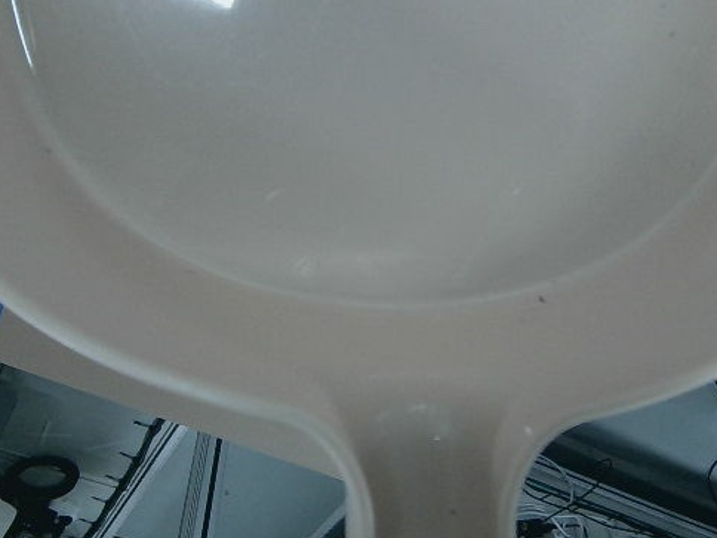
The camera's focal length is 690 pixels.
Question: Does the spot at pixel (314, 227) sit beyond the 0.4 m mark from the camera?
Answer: no

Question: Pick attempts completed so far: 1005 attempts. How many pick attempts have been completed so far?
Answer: So far, 1005 attempts have been completed.

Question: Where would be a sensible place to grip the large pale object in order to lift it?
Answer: Grip it by the narrow neck at the bottom of the view and keep it level.

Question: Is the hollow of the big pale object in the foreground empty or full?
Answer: Empty

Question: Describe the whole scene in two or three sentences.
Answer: A pale, off-white, rounded object with a shallow hollow and a handle-like neck fills most of the view. Behind it, along the bottom, are a grey surface, some metal-looking rails and a dark ring-shaped item at the lower left. Thin cables are bunched together at the lower right.

